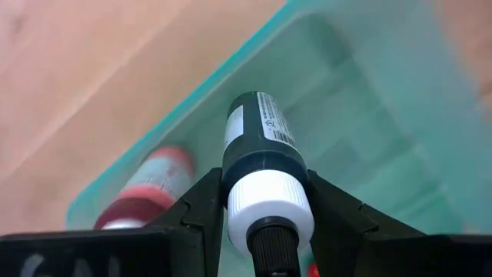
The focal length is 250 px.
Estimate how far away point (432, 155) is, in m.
0.192
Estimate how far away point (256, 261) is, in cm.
6.5
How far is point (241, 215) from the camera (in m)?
0.070
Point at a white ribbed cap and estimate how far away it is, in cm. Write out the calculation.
Location: (267, 195)
Opposite edges: (228, 216), (308, 205)
Span in pixels = √((308 − 228)² + (216 − 205)²) = 81 px
True span ≈ 2.3 cm
Depth = focal length × true span ÷ span in pixels = 250 × 2.3 ÷ 81 = 7.1 cm
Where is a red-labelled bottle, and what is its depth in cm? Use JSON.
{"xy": [159, 183], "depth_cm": 12.6}
